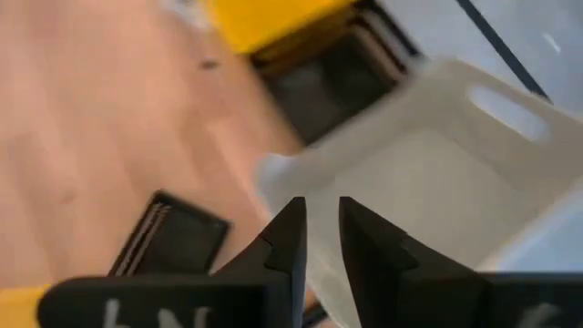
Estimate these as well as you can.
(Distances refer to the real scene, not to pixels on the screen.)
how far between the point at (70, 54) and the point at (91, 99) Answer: Roughly 91mm.
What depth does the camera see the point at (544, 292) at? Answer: Its depth is about 34mm.
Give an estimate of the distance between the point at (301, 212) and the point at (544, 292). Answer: 61mm or so.
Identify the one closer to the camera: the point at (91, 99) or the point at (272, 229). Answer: Going with the point at (272, 229).
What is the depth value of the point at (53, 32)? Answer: Its depth is about 486mm.
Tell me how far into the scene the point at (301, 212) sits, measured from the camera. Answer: Depth: 89mm.
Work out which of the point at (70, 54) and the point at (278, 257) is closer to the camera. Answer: The point at (278, 257) is nearer.
